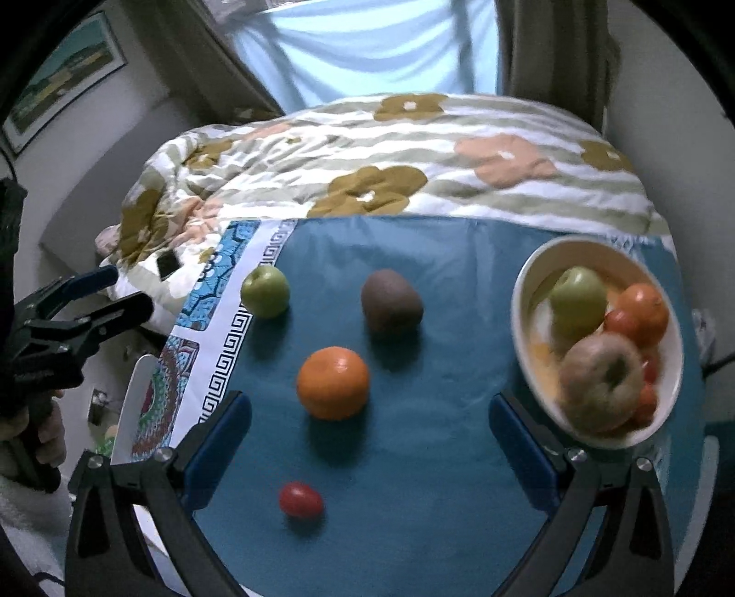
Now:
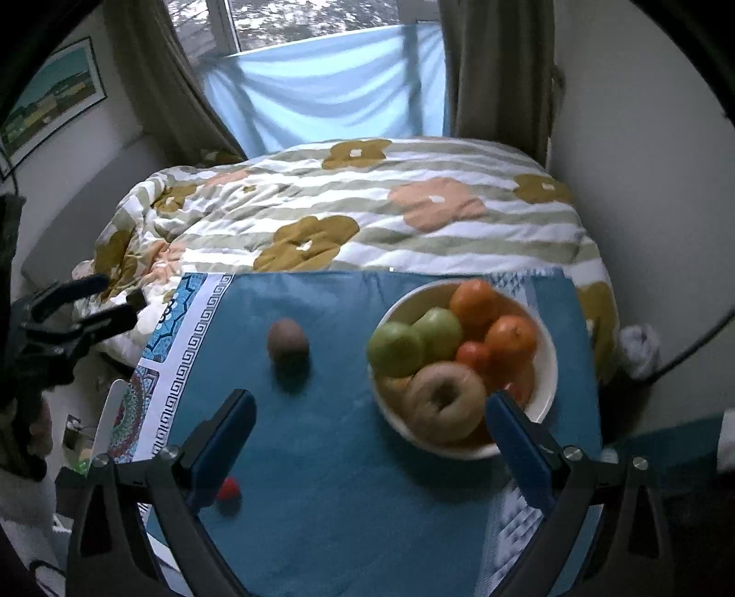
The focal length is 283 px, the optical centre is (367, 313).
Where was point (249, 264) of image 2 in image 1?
[301, 217]
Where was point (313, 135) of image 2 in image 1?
[358, 89]
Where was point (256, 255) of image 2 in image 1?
[308, 206]
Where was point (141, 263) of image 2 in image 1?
[173, 222]
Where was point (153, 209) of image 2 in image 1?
[185, 167]
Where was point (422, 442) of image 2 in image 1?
[576, 431]
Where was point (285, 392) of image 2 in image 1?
[388, 368]
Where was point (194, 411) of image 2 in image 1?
[249, 396]
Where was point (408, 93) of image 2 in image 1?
[458, 51]
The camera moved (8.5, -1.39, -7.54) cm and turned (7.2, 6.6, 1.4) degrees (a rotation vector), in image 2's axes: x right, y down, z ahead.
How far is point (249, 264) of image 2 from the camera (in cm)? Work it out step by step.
Match in image 1: (301, 217)
Lens distortion: too large to triangulate
Depth: about 73.3 cm
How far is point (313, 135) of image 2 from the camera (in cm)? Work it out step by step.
Match in image 1: (358, 89)
Lens distortion: too large to triangulate
Depth: about 131.5 cm
